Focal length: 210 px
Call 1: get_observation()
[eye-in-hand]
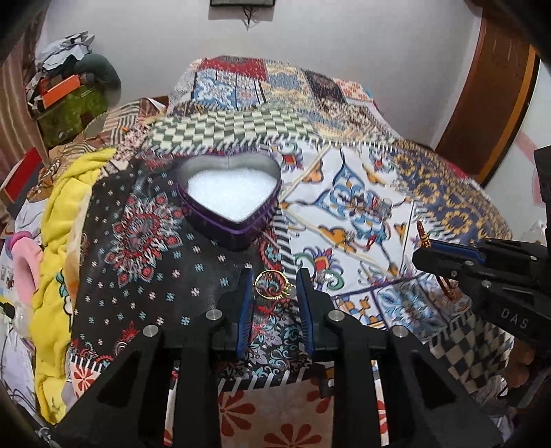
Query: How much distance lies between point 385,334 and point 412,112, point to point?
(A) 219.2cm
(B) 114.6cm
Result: (A) 219.2cm
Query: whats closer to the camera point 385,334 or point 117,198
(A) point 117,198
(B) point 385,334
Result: (B) point 385,334
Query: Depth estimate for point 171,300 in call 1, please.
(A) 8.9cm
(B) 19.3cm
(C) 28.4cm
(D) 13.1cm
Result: (D) 13.1cm
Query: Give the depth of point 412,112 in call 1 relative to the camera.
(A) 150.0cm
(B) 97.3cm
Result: (A) 150.0cm
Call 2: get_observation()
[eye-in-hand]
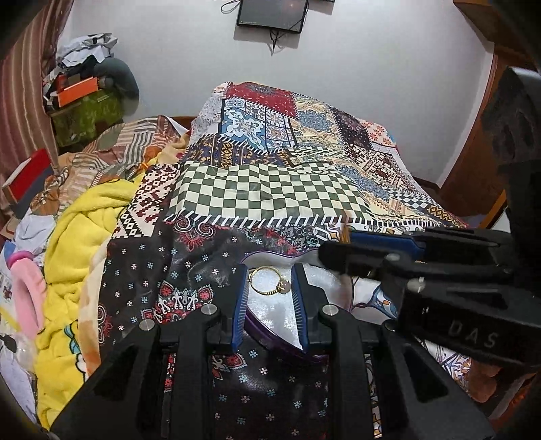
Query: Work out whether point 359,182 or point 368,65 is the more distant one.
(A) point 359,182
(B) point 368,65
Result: (B) point 368,65
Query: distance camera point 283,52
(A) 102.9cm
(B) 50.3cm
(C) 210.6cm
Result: (A) 102.9cm
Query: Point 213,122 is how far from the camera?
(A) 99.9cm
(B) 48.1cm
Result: (B) 48.1cm
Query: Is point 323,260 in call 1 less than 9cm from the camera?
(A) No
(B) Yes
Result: (A) No
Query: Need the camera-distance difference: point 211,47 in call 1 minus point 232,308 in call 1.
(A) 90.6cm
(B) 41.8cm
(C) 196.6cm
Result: (A) 90.6cm
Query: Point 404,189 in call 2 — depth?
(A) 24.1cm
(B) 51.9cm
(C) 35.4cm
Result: (B) 51.9cm
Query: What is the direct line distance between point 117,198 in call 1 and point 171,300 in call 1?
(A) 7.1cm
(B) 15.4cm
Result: (B) 15.4cm
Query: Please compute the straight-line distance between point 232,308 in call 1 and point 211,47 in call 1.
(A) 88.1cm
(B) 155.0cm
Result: (B) 155.0cm
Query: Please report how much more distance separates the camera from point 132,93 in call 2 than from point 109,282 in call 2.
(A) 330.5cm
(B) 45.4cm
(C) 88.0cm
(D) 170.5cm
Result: (C) 88.0cm
